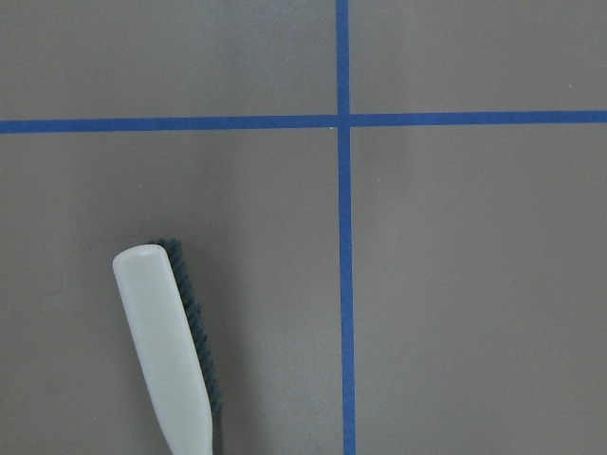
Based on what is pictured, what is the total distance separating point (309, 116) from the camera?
1.156ft

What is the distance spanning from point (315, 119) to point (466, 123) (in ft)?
0.401

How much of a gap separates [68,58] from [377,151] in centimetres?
25.7

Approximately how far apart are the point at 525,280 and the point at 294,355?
7.83 inches

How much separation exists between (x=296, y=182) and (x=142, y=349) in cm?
16.7

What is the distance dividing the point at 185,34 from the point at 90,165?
0.129 m

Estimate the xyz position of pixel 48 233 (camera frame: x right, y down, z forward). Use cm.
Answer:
(-20.5, 0.6, 35.1)

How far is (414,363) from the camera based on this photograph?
1.175ft

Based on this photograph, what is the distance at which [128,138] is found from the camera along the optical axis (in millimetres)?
350

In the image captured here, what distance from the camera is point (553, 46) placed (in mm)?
355

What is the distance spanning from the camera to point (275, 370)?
35.6 centimetres

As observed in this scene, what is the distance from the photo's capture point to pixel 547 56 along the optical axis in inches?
13.98

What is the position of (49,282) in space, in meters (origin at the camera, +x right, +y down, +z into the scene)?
(-0.205, 0.045, 0.352)

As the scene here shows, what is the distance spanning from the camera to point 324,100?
0.352 m

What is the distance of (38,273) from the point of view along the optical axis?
351 mm

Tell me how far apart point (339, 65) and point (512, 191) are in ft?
0.571

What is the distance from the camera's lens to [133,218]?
0.352 meters

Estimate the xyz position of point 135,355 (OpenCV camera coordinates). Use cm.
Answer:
(-13.7, 10.5, 35.3)
